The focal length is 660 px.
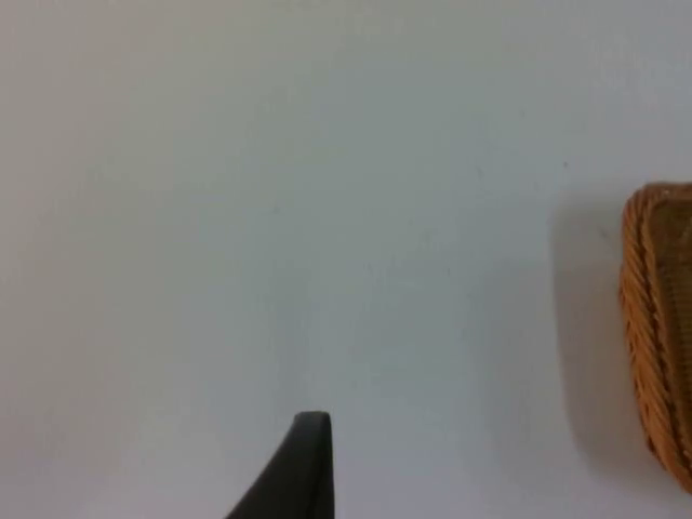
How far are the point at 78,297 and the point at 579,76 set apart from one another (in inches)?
15.98

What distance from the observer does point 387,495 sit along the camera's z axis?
15.05 inches

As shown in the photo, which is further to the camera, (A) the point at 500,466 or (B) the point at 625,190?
(B) the point at 625,190

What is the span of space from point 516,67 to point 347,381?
290mm

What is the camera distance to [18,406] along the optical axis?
0.378 m

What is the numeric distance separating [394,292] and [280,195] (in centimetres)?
10.3

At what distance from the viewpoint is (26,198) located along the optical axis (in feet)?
1.415

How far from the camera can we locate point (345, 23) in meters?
0.525

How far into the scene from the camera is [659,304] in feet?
1.359

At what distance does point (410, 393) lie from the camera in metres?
0.408

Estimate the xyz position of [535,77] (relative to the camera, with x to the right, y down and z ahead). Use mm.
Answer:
(146, -152, 524)

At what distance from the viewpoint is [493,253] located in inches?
17.87

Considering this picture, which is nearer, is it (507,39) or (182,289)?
(182,289)

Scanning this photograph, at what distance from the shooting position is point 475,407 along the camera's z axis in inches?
16.10

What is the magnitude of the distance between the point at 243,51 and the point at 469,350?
278 millimetres

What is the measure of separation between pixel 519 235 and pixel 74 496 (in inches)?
12.65

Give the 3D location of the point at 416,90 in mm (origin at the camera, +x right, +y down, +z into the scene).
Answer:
(51, -138, 506)

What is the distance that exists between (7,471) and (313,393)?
0.172 meters

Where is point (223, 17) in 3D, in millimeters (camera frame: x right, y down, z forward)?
(-97, -195, 513)

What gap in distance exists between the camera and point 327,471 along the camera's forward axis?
0.463ft

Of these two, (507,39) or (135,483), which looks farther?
(507,39)
